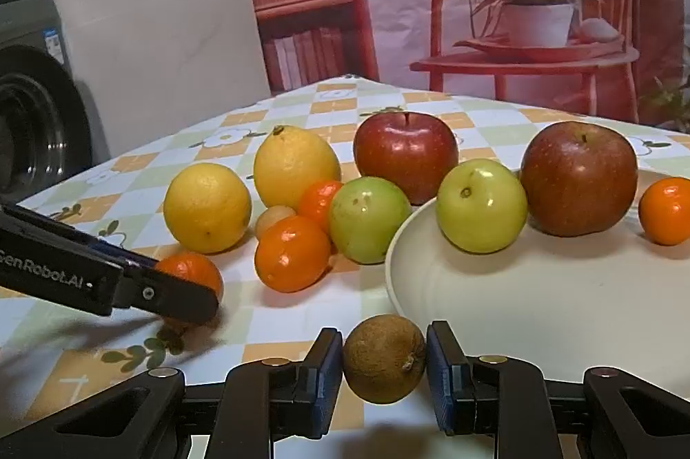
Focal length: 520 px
Input: Which vertical rule-of-thirds line is the green apple @ <482, 198> nearer to: right or left?
Output: right
Input: With 12 o'clock as straight ahead, which is closer to the direction of the green apple @ <482, 198> for a viewer at the camera looking where it looks: 9 o'clock or 3 o'clock?
Output: 3 o'clock
Input: With the camera turning rightward, would whatever is at the centre of the current view leave the shot earlier or later than the red apple @ <578, 173>?
Output: earlier
